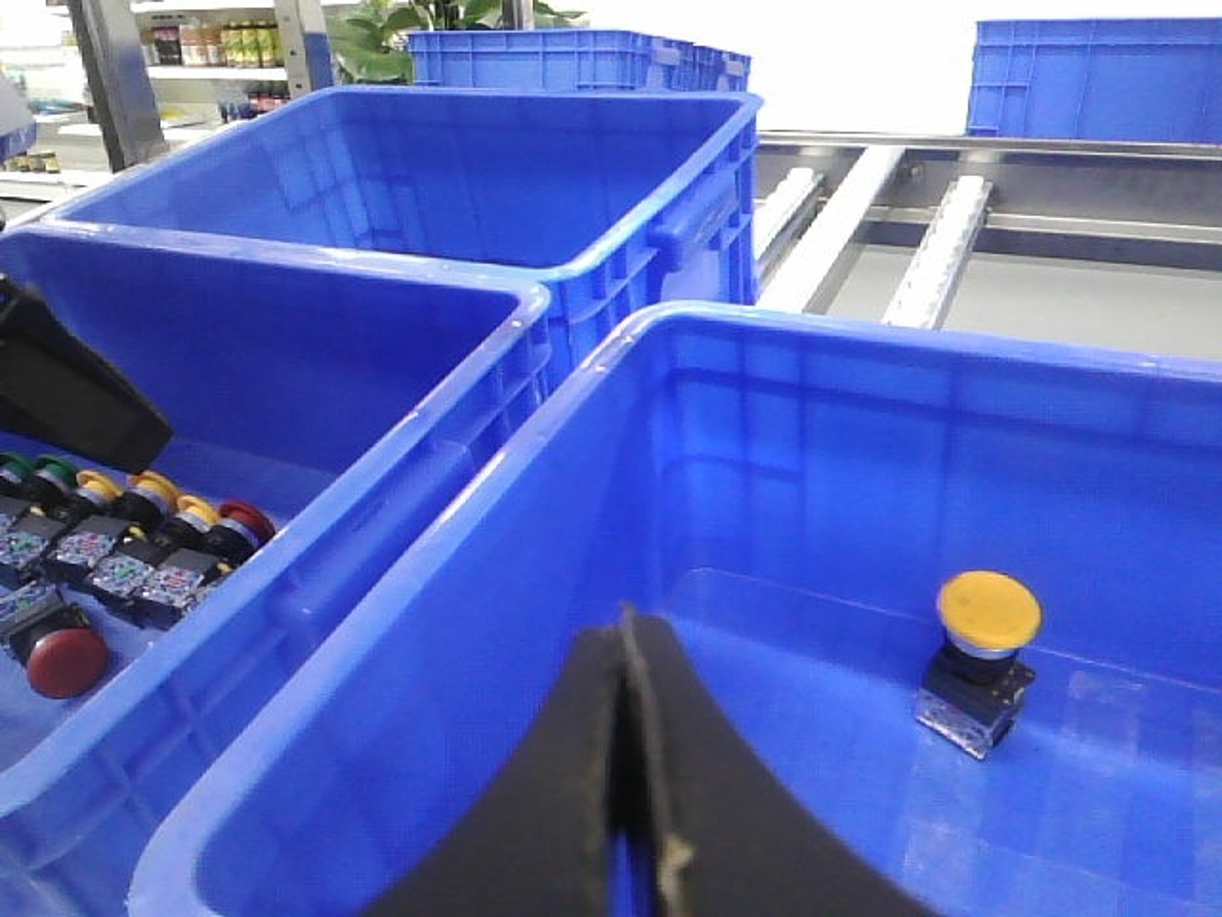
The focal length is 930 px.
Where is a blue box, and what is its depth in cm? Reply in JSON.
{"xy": [770, 478], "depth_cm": 42.7}
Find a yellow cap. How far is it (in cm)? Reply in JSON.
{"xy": [986, 606], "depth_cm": 35.4}
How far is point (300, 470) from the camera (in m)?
0.60
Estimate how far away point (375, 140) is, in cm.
83.3
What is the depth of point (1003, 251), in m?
0.90
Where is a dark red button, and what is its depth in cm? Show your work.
Pixel: (69, 660)
Edges: (67, 629), (67, 696)
Size in pixels = 696 − 629 = 67 px
Actual size ≈ 3.3 cm
Distance from the camera = focal length × actual size / size in pixels = 930 × 3.3 / 67 = 45.8 cm
